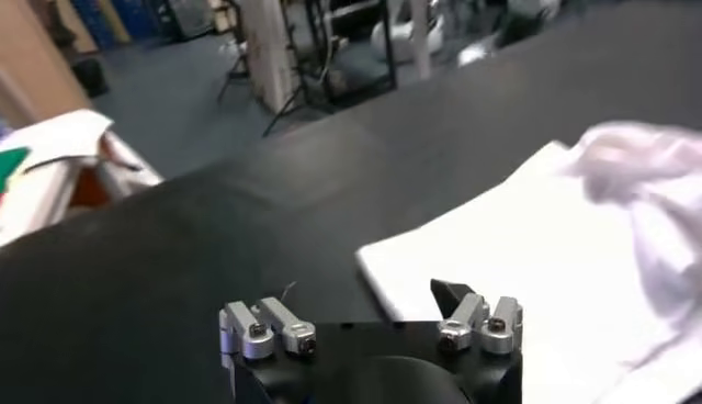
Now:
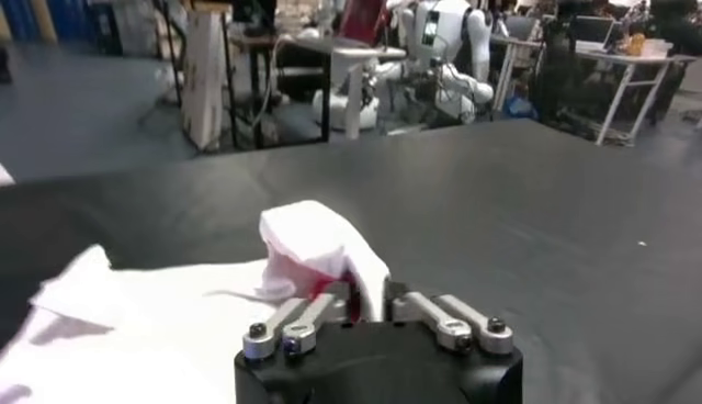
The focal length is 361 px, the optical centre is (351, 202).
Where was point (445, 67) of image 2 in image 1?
out of view
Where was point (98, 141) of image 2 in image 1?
[190, 125]
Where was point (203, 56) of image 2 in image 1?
[261, 20]
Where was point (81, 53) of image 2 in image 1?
[152, 47]
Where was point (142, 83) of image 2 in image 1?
[209, 62]
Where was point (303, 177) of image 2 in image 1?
[406, 121]
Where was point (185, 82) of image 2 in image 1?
[249, 51]
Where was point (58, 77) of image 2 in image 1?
[142, 75]
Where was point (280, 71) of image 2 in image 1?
[333, 14]
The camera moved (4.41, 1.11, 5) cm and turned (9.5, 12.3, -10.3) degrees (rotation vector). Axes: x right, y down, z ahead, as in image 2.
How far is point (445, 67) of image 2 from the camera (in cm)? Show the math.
In image 1: out of view, so can't triangulate
Depth by eye ~ 155.8 cm
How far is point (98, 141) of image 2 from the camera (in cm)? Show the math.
In image 1: (190, 125)
Lens distortion: small
Without the rotation = (190, 125) rotated by (-9.5, -12.3, 10.3) degrees = (106, 143)
Parallax in x = 106 - 98 = 8 px, too small to triangulate
Depth by eye ~ 258.8 cm
